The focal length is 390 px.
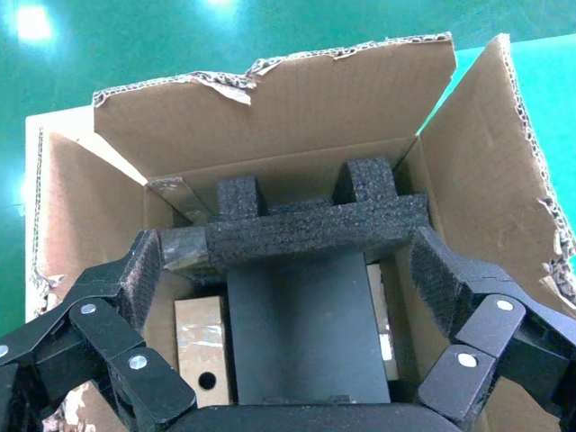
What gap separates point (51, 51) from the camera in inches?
17.98

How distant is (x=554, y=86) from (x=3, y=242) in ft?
2.099

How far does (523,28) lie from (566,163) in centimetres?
16.3

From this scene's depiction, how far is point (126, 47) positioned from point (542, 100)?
477 millimetres

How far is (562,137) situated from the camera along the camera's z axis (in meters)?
0.441

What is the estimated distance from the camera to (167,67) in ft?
1.482

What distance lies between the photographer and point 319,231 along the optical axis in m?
0.309

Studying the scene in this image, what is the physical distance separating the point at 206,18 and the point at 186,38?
0.115 feet

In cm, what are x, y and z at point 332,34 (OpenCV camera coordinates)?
(5.1, -21.2, 46.3)

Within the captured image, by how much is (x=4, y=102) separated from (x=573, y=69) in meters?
0.655

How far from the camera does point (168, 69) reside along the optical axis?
0.451 m

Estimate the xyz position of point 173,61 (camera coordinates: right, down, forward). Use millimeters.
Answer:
(-136, -182, 453)

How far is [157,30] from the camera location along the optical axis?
45.9 cm

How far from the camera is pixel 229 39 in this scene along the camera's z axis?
45.9cm

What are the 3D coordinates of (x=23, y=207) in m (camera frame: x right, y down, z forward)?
(-0.304, -0.010, 0.427)

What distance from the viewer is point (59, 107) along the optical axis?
0.444 metres

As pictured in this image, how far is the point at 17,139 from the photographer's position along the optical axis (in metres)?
0.440
